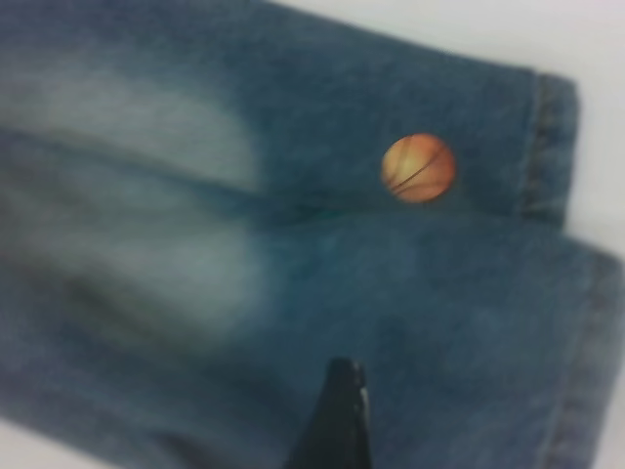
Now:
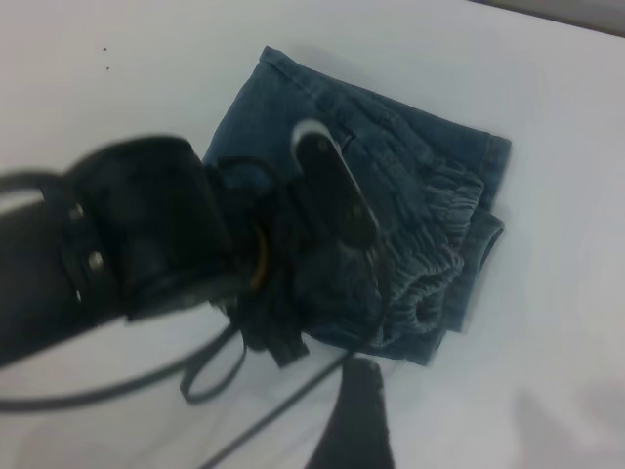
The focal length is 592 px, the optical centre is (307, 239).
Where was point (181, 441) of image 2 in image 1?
out of view
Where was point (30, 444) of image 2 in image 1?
out of view
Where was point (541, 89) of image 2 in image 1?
out of view
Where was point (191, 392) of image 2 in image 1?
out of view
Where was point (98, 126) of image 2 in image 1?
out of view
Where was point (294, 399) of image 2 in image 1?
out of view
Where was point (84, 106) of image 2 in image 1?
out of view
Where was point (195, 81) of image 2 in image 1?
out of view
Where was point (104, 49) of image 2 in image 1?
out of view
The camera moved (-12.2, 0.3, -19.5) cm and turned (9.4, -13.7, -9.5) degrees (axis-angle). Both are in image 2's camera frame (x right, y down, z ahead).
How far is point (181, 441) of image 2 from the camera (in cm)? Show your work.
Match in image 1: out of view, so can't triangulate
Estimated depth ≈ 52.6 cm
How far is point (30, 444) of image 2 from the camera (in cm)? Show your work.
Match in image 1: out of view, so can't triangulate
Estimated depth ≈ 56.7 cm
